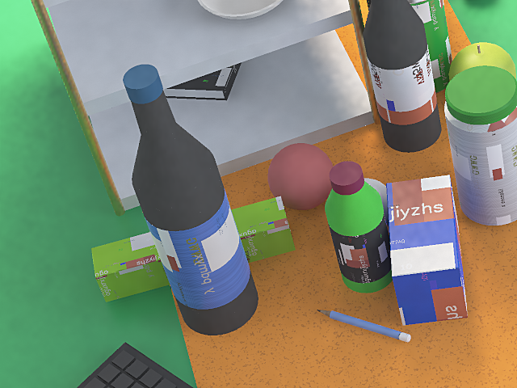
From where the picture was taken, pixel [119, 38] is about 158 cm away.
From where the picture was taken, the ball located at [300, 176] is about 153 cm away.
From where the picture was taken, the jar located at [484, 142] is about 143 cm away.
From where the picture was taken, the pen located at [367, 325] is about 146 cm away.
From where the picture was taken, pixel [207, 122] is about 167 cm away.
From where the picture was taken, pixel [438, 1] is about 158 cm away.
